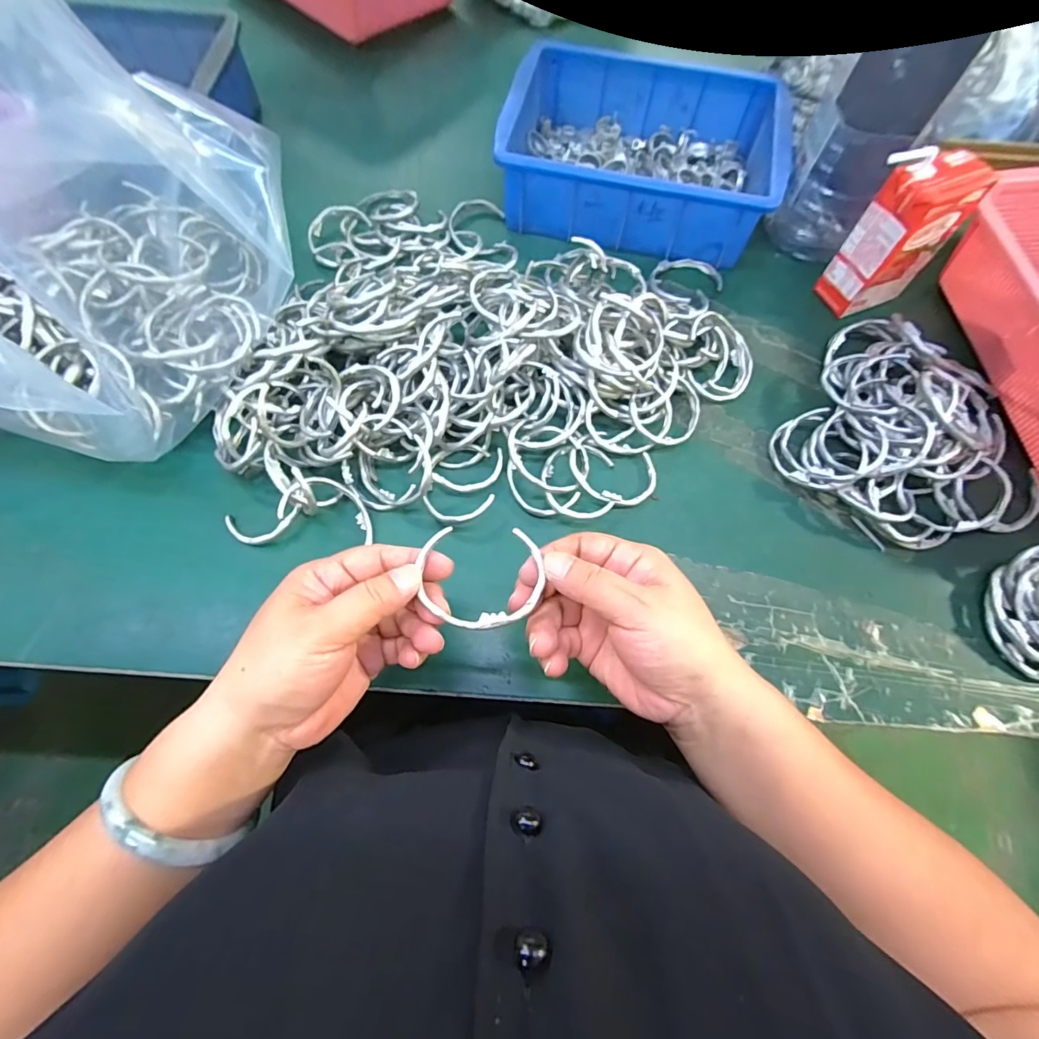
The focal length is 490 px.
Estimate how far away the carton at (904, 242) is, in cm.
40.2
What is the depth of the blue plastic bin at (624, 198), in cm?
46.1
